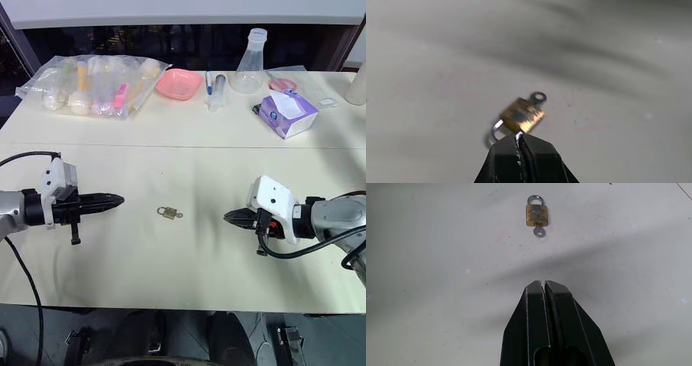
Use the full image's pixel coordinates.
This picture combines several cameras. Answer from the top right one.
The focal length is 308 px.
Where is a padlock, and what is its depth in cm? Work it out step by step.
Position in the image: (521, 115)
Endpoints: (507, 106), (531, 131)
Span in the image = sqrt((531 - 507)^2 + (131 - 106)^2) = 35 px
Real span ≈ 2.4 cm
Depth = focal length * real span / span in the image = 308 * 2.4 / 35 = 21.1 cm
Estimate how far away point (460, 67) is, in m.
0.245
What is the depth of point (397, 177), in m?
0.184
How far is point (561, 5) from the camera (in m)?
0.303
